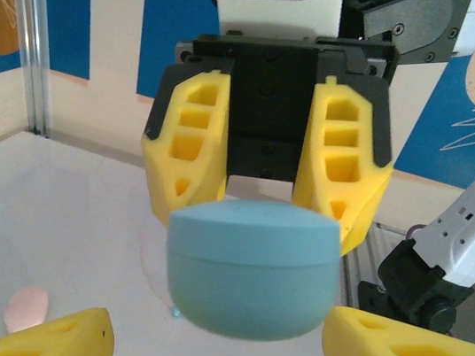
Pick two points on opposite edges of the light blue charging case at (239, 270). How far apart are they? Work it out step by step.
Actual size ≈ 3.7 cm
Edge pixels: (167, 270), (338, 270)
Size in pixels = 338 - 167 = 171 px
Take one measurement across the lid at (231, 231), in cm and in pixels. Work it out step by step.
Actual size ≈ 3.7 cm
Edge pixels: (168, 228), (339, 237)
Size in pixels = √((339 - 168)² + (237 - 228)²) = 171 px
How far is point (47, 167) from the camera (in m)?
0.666
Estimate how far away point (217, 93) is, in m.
0.127
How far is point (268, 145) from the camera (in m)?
0.167
